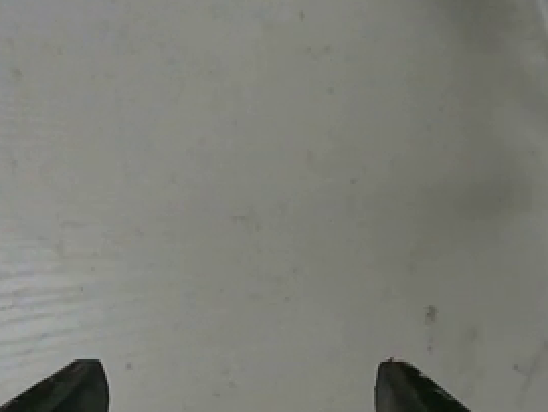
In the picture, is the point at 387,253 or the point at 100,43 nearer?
the point at 100,43

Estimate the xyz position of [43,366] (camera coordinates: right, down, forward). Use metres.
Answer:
(-0.075, 0.052, 0.251)

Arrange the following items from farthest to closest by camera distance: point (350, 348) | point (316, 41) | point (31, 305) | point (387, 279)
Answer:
point (316, 41), point (387, 279), point (350, 348), point (31, 305)

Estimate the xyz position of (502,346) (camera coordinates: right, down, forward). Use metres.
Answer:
(0.122, 0.075, 0.415)

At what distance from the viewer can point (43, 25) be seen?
0.979 ft

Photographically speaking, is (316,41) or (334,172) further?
(316,41)

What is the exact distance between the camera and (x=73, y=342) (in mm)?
261

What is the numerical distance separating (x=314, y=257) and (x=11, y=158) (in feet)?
0.452

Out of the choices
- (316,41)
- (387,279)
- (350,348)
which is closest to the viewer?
(350,348)

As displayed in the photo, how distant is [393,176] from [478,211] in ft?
0.224

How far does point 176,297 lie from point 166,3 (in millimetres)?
130

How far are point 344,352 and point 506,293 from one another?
0.448 ft

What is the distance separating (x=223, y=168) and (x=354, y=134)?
90mm

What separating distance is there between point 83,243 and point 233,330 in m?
0.069

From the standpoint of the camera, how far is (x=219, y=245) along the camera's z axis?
316mm

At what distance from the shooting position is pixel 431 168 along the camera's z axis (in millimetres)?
426

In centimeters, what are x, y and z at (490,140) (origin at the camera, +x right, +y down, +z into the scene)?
(12.8, -3.8, 47.5)

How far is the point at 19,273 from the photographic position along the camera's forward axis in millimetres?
258

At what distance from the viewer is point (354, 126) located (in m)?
0.397

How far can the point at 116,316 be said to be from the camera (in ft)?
0.900

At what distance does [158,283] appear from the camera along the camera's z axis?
291 millimetres

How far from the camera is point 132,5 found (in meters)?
0.330

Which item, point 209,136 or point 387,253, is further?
point 387,253
